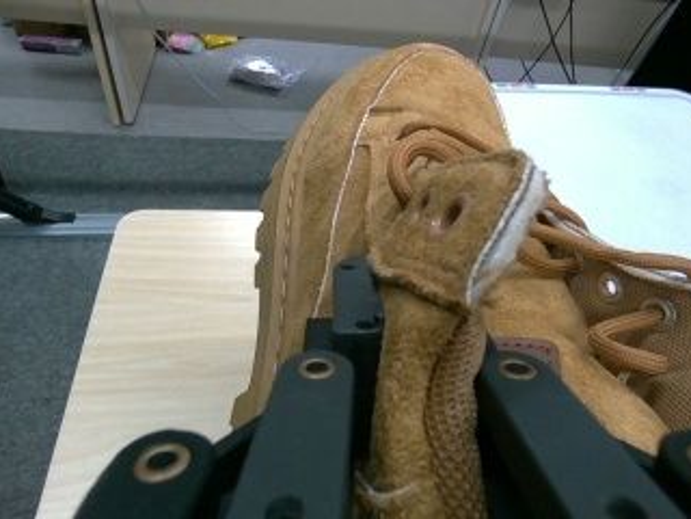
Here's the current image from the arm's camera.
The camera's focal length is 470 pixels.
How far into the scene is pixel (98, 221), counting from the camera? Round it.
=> Approximately 52 inches.
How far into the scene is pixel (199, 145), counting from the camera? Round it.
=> Approximately 65 inches.
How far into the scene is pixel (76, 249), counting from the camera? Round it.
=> Approximately 49 inches.
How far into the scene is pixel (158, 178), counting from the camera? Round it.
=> Approximately 59 inches.
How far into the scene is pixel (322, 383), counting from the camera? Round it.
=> Approximately 3 inches.
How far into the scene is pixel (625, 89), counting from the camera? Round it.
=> Approximately 16 inches.
